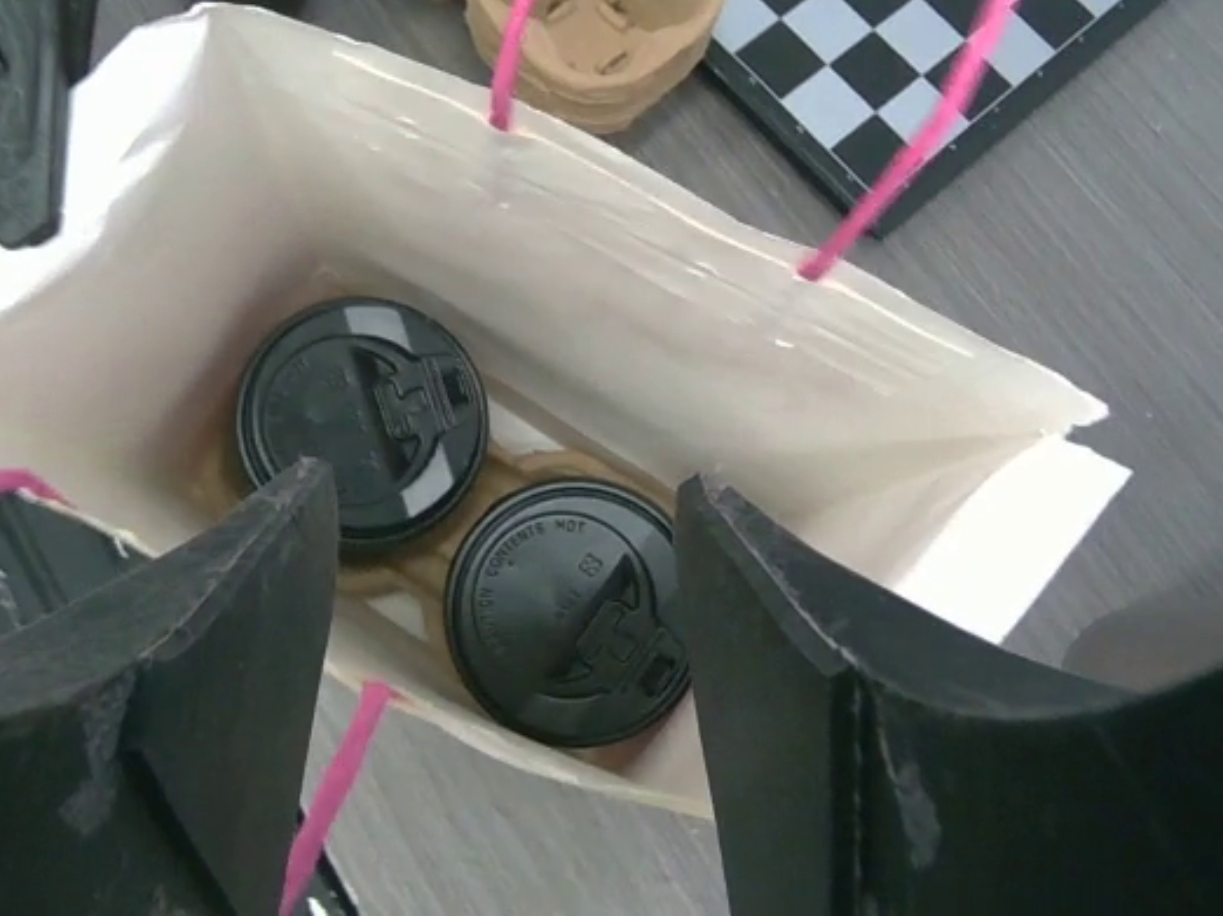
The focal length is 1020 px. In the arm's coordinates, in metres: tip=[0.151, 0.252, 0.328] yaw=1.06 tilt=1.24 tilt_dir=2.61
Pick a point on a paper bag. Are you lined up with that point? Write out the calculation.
Paper bag: at (291, 160)
Going straight down, the gripper lands at: (477, 633)
Error right in the picture ~ -0.055 m
Error up in the picture ~ 0.117 m
Picture right, in the arm's axes = (cos(yaw), sin(yaw)) = (cos(1.06), sin(1.06)) = (0.489, 0.872)
Picture up, in the arm's axes = (-sin(yaw), cos(yaw)) = (-0.872, 0.489)
Move = error right * picture right + error up * picture up = -0.055 * (0.489, 0.872) + 0.117 * (-0.872, 0.489) = (-0.129, 0.009) m
New position = tip + move = (0.151, 0.252) + (-0.129, 0.009) = (0.022, 0.261) m
Length of the move = sqrt((-0.129)**2 + 0.009**2) = 0.129 m
Lined up (within 0.02 m)? 0.129 >= 0.02, so no
